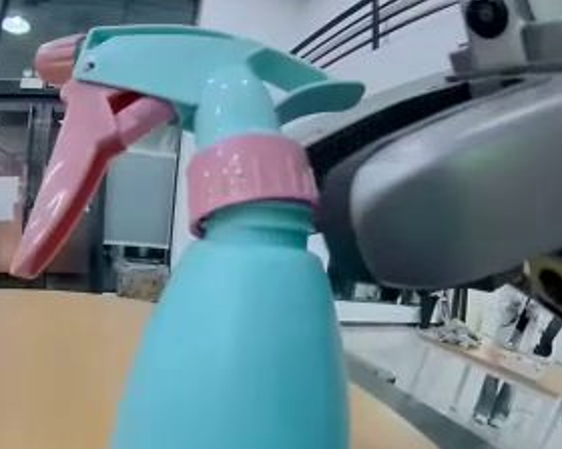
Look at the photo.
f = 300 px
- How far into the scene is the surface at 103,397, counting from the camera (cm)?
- 19.4 cm
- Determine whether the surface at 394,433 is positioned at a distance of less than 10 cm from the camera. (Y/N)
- N
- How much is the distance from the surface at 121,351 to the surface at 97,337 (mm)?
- 63 mm
